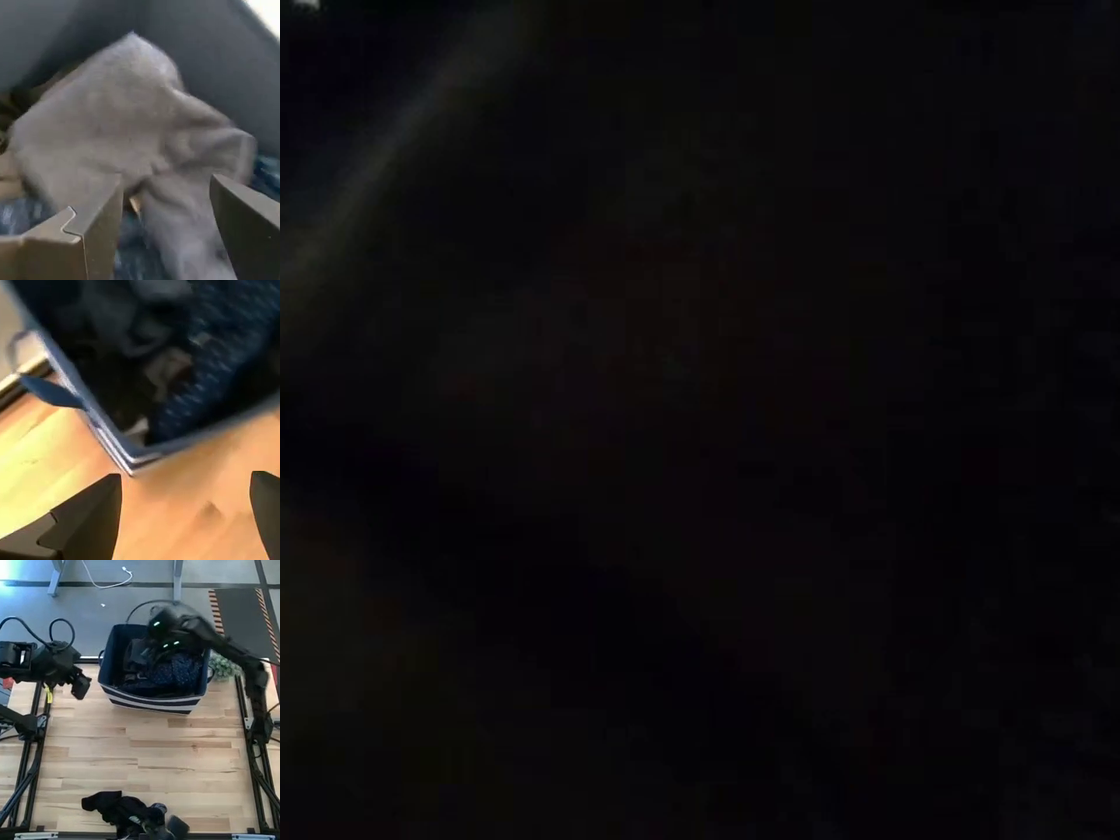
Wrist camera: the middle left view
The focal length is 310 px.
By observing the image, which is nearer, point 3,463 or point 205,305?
point 205,305

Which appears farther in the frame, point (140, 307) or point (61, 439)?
point (61, 439)

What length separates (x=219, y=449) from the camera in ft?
1.646

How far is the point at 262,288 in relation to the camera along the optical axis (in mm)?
312

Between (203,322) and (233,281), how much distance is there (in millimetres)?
48

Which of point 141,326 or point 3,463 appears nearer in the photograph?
point 141,326

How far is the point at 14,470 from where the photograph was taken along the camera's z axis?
0.470 metres

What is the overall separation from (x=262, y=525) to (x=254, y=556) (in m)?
0.411

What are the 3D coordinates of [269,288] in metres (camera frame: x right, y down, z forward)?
(0.130, -0.132, 0.312)

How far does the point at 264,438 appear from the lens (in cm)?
51.1

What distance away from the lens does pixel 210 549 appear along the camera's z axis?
1.465ft

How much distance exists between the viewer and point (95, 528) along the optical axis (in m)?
0.076

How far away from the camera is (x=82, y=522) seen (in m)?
0.068

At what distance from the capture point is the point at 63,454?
483 mm

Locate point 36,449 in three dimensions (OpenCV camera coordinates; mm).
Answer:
(-157, 45, 483)

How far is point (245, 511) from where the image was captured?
1.533 feet

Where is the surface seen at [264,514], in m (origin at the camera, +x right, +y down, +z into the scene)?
(0.037, 0.028, 0.091)

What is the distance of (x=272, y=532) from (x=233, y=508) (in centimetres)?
41.0

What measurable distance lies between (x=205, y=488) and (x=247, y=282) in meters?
0.296

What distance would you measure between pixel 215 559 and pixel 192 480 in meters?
0.120

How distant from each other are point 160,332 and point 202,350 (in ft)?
0.159
